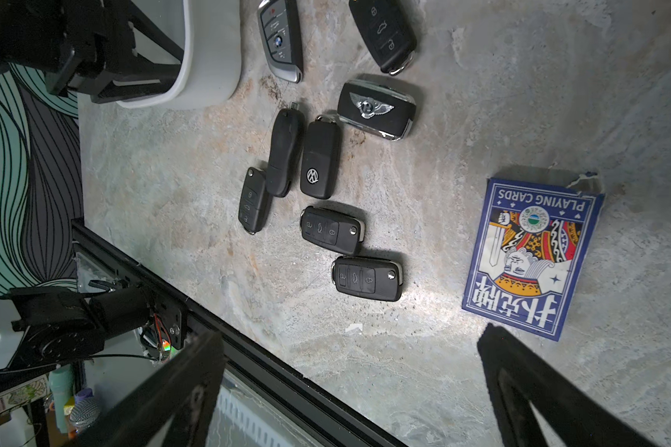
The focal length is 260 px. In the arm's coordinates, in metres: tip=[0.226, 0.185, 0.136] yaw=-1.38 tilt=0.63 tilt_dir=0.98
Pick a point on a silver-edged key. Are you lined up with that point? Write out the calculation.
Silver-edged key: at (279, 39)
Where the gripper would land, going straight down: (427, 290)
Gap right in the picture ≈ -0.134 m
Gap up in the picture ≈ 0.211 m
Picture right, in the arm's axes = (cos(yaw), sin(yaw)) = (cos(-1.38), sin(-1.38)) = (0.190, -0.982)
Picture up, in the arm's axes = (-sin(yaw), cos(yaw)) = (0.982, 0.190)
Move = gap right * picture right + gap up * picture up = -0.134 * (0.190, -0.982) + 0.211 * (0.982, 0.190) = (0.182, 0.172) m
New position = tip + move = (0.226, 0.185) + (0.182, 0.172) = (0.408, 0.357) m
Distance to move = sqrt(0.182^2 + 0.172^2) = 0.250 m
Lined up (within 0.02 m)? 0.250 >= 0.02, so no
